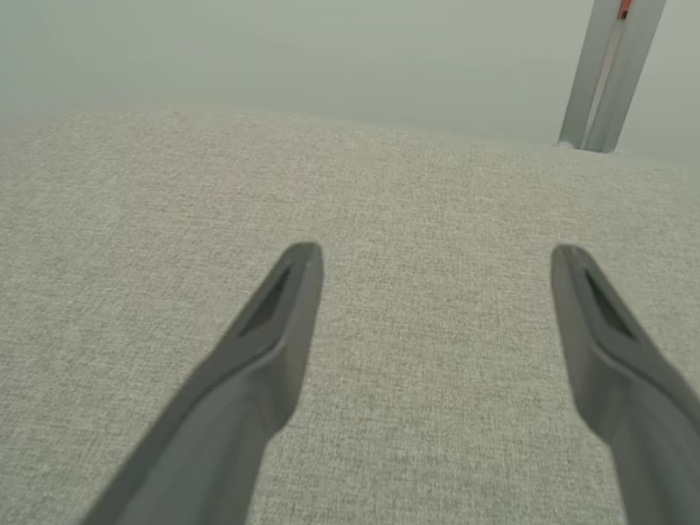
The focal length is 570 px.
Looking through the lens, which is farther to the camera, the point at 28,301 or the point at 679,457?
the point at 28,301

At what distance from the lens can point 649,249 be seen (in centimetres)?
30.3

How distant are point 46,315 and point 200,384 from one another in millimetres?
213

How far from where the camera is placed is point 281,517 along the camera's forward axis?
0.191 m

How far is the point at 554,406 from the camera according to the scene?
0.725ft

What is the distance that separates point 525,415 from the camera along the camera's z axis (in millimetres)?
218

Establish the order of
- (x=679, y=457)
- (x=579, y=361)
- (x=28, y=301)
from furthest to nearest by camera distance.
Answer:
1. (x=28, y=301)
2. (x=579, y=361)
3. (x=679, y=457)

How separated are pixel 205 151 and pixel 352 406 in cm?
22.9

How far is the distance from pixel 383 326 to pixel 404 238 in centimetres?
6.7

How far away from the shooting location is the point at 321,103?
0.747 m

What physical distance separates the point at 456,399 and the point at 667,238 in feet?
0.595

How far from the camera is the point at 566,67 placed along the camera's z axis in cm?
66.6

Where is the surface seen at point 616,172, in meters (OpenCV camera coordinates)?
(0.195, -0.066, 0.391)

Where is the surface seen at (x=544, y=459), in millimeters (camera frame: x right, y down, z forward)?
(71, 72, 203)

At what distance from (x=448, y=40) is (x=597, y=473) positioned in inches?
23.15

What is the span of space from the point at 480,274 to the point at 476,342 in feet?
0.152

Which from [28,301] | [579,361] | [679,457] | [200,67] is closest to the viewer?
[679,457]

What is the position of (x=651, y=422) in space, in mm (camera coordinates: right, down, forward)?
(37, 20, 67)

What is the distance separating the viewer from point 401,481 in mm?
199

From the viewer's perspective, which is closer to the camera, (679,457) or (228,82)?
(679,457)

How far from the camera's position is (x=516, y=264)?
289 mm

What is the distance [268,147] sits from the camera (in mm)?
391

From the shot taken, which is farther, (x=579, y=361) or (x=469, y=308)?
(x=469, y=308)
